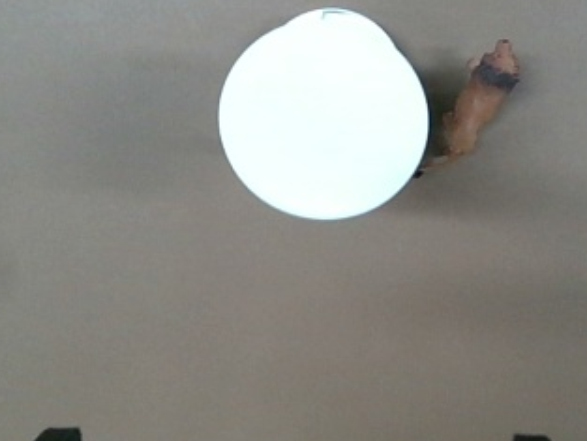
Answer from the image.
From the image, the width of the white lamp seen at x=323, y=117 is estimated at 11.6cm.
